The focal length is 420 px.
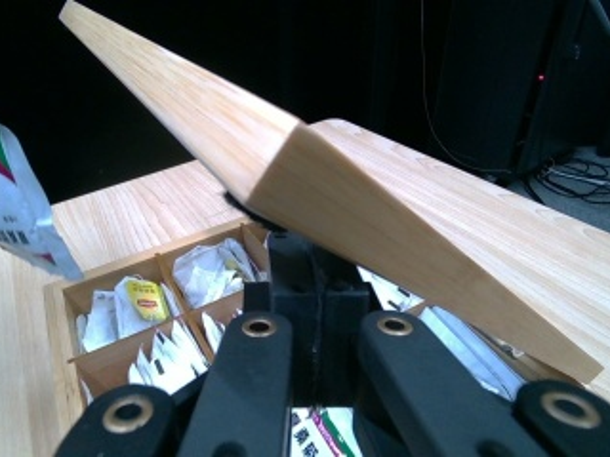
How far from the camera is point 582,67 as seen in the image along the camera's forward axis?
1.62 metres

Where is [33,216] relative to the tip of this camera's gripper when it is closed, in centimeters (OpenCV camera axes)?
(-11.5, -1.2, 5.4)

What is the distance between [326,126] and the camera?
0.68 metres

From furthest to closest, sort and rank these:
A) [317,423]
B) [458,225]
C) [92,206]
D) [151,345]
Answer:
1. [92,206]
2. [458,225]
3. [151,345]
4. [317,423]

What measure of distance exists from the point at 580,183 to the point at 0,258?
2072 millimetres

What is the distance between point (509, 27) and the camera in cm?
143.1

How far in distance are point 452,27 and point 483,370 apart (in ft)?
5.17

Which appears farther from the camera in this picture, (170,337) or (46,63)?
(46,63)

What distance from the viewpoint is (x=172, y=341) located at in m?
0.23

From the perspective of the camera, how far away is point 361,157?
58.4 centimetres

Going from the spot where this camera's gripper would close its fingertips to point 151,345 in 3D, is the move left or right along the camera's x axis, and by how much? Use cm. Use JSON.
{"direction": "left", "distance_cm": 9.0}

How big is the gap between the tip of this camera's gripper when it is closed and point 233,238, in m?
0.21

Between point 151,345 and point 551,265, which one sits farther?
point 551,265

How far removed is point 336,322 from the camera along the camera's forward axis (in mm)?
77

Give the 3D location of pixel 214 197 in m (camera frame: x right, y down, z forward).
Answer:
(-0.111, -0.038, 0.500)

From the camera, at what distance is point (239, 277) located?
28.1 centimetres

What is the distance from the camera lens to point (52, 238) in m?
0.17

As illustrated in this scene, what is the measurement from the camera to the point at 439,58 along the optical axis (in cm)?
158.1

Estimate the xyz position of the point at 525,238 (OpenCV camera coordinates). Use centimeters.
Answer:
(21.5, 1.0, 42.7)

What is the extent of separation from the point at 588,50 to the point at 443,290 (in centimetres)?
190.8

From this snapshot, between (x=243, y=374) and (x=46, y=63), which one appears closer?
(x=243, y=374)

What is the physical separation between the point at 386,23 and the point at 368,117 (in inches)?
12.42

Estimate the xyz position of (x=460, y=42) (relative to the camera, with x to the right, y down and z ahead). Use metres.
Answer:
(0.551, -0.664, 1.526)

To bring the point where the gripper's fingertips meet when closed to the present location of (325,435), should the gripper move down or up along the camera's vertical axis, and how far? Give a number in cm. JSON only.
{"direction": "down", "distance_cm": 8.7}

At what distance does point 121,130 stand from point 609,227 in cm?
169.2

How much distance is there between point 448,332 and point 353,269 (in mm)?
176

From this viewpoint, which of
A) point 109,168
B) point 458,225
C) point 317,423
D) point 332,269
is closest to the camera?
point 332,269
